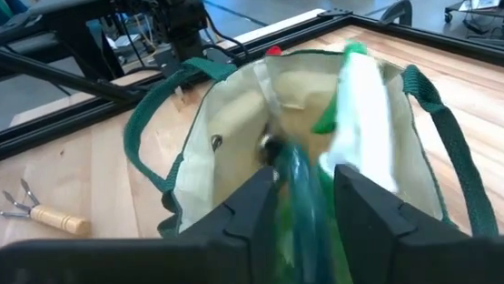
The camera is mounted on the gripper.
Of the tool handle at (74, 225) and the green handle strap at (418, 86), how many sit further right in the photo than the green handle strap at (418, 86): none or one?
none
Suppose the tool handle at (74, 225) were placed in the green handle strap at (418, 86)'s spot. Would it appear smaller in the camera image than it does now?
no
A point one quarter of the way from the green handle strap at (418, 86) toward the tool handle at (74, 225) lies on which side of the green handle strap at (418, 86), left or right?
left
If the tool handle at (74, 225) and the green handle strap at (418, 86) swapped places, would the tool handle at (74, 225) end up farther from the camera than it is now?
no
